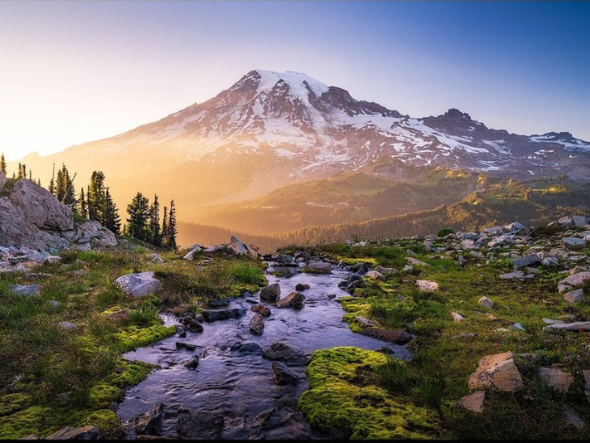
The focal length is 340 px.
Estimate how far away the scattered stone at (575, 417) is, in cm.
466.0
